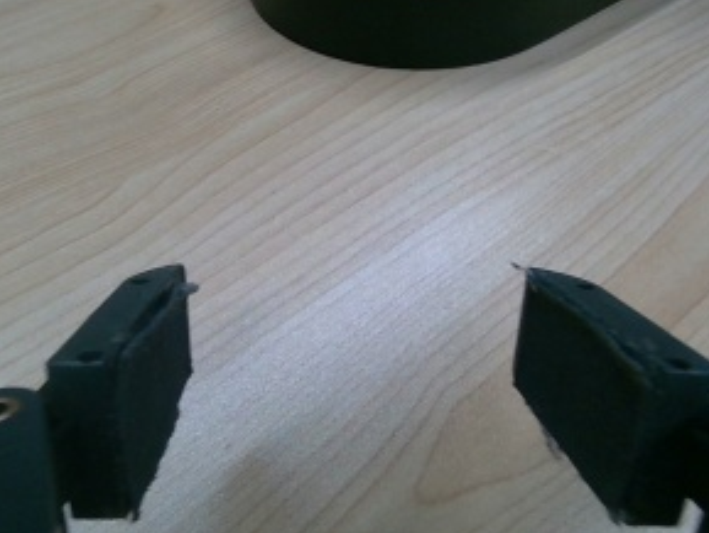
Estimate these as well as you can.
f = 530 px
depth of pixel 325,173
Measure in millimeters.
roughly 175 millimeters

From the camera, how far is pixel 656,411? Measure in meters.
roughly 0.071 meters

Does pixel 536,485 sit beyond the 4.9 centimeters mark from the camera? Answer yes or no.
yes

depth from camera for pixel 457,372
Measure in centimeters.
roughly 13.6 centimeters

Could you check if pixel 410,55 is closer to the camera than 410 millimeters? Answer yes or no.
yes

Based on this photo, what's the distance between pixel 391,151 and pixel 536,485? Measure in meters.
roughly 0.110 meters

